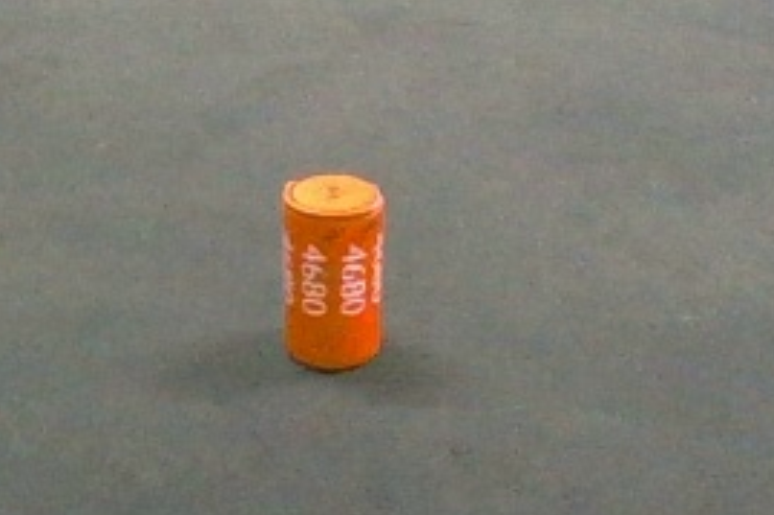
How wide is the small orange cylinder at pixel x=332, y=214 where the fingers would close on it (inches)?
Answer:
About 1.7 inches.
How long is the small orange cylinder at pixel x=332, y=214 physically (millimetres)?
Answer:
About 88 millimetres.
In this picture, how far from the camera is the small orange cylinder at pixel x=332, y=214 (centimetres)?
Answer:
About 50.1 centimetres.
